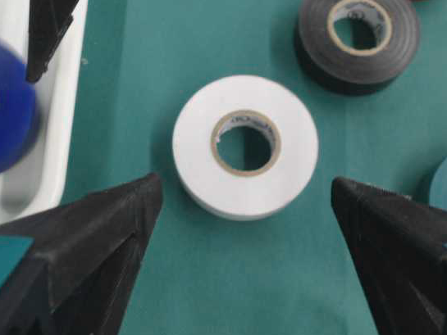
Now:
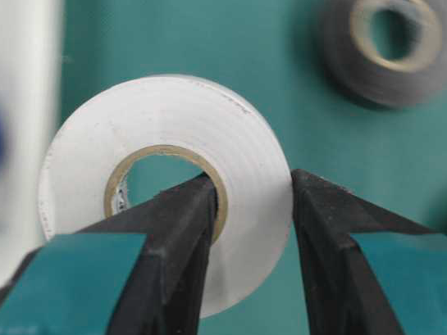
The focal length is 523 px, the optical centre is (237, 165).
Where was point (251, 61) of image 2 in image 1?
[239, 57]
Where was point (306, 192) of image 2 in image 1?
on the gripper
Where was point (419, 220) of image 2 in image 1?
[394, 186]
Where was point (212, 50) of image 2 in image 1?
[206, 49]
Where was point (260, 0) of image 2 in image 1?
[245, 11]
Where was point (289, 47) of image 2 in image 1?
[271, 47]
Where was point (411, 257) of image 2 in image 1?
on the gripper
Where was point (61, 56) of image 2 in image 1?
[81, 56]
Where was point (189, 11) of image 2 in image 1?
[187, 20]
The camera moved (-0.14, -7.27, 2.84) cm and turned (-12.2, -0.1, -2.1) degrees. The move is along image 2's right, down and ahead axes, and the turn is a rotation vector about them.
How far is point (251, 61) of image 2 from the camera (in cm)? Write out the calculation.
In image 1: (239, 57)
Lens distortion: small
With the camera's turn undone = (239, 57) rotated by (12.2, 0.1, 2.1) degrees = (246, -66)
Shift in y = -66 - 61 = -127 px
Pixels from centre = -66 - 165 = -231 px
Depth = (focal length * move down - pixels from centre * move ahead) / shift = (523 * (-7.27) - (-231) * 2.84) / (-127) = (-3802.21 - (-656.04)) / (-127) = -3146.17 / (-127) = 24.8 cm
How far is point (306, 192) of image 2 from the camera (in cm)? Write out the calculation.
In image 1: it moves with the camera, so can't triangulate
Depth by eye ~ 11.9 cm
